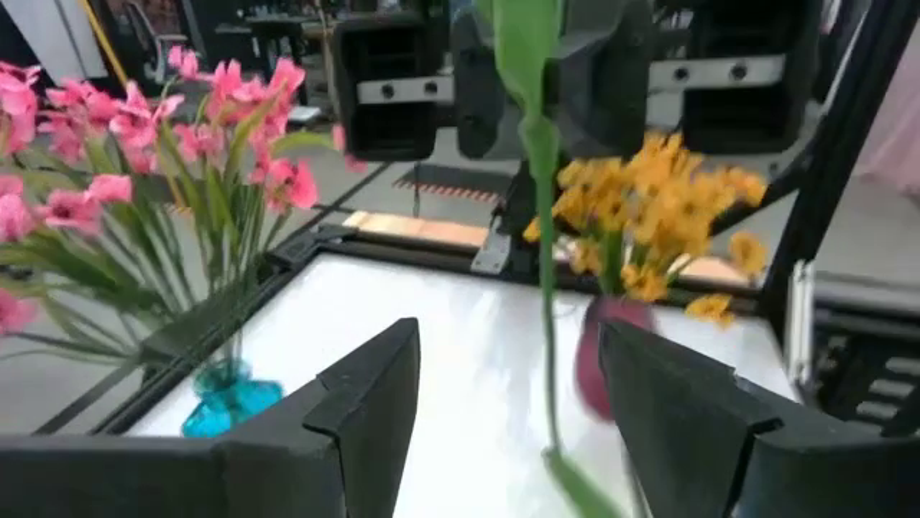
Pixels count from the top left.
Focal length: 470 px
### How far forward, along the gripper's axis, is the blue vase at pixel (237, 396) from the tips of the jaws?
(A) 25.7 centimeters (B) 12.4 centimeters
A

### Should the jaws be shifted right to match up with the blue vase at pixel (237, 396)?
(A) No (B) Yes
A

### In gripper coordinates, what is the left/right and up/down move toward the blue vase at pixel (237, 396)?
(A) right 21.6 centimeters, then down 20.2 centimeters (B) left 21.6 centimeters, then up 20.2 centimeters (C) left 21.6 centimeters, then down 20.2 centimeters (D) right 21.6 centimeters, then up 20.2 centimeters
C

